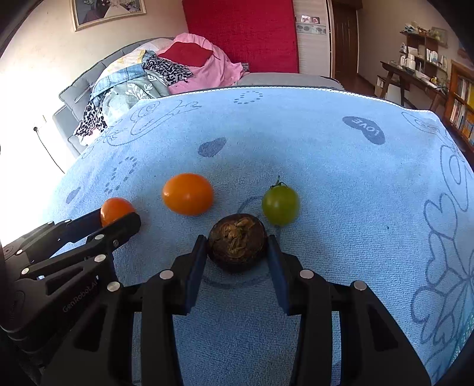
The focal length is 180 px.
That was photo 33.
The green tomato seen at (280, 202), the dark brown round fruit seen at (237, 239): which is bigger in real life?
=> The dark brown round fruit
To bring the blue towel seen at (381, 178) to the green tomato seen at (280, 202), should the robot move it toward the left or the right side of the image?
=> Left
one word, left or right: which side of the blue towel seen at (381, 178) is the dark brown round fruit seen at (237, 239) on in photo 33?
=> Left
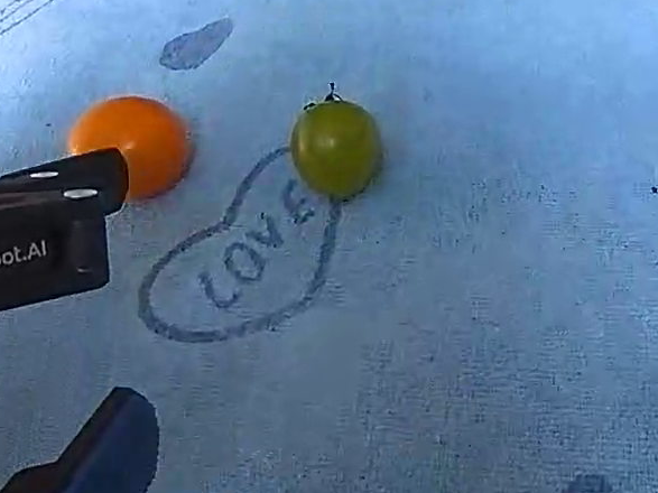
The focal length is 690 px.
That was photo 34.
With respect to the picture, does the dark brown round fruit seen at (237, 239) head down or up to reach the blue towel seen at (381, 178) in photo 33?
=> Up
